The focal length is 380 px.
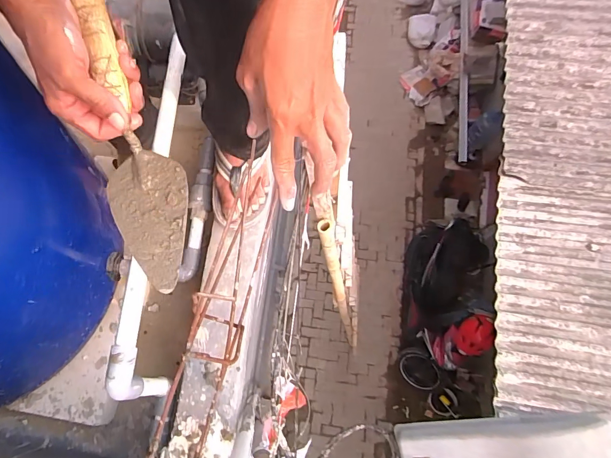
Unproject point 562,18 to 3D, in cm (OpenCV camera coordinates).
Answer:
(116.2, -95.4, 206.3)

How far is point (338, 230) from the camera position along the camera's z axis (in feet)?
5.02

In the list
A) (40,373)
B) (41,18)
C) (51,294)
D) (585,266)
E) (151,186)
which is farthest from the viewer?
(585,266)

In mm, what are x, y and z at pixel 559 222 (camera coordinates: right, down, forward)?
(1023, -11, 1729)

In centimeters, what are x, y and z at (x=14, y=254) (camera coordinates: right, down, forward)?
(-38.7, 3.4, 45.6)

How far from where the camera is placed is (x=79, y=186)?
64.9 centimetres

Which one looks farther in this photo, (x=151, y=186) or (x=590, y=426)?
(x=590, y=426)

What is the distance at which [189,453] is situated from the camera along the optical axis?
1.800 ft

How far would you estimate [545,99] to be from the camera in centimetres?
189.1

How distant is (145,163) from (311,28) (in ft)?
0.73

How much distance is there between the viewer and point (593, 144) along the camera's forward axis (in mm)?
1841

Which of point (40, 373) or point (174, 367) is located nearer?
point (40, 373)

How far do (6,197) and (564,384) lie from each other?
1.75 metres

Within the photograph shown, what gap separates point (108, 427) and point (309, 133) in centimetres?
75.8

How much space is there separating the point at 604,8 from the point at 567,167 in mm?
887

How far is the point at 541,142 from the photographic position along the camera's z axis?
181.8 cm

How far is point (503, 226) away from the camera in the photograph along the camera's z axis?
1.69 m

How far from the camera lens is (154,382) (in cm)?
58.0

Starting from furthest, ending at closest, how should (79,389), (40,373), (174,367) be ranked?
(174,367), (79,389), (40,373)

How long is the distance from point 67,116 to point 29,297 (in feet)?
0.92

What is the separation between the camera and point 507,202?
1.75 m

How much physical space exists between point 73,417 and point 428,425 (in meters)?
0.66

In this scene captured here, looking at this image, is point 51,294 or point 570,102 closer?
point 51,294
